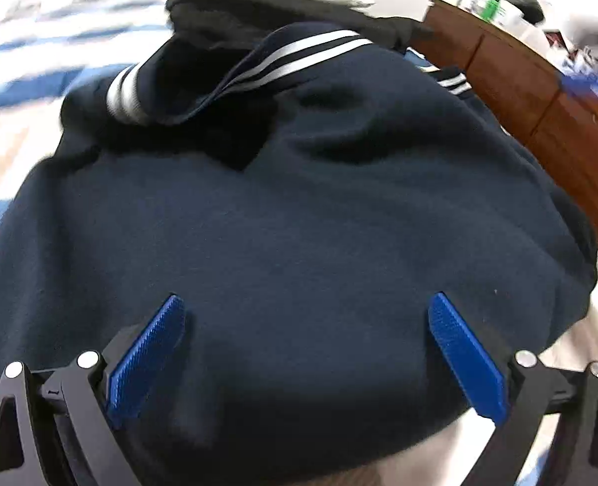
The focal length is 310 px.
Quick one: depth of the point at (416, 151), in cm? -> 17.5 cm
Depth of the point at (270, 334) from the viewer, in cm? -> 11.8 cm
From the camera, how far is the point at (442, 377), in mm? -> 102 mm
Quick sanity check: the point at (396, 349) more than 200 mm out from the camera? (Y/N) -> N
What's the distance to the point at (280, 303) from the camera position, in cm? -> 12.9 cm
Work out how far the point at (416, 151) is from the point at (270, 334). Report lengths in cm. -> 13.8 cm
